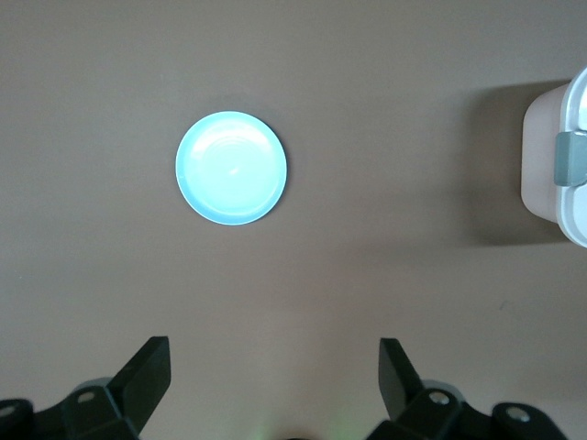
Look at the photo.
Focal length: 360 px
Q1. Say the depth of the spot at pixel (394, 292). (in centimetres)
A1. 62.7 centimetres.

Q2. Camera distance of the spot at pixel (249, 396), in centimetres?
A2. 68.2 centimetres.

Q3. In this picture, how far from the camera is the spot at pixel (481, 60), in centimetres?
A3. 54.8 centimetres.

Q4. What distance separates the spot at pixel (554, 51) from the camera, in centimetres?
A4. 54.0 centimetres.

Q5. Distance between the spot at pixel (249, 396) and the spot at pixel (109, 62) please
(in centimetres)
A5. 64.4 centimetres.

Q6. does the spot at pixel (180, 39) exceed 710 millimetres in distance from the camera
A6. No.

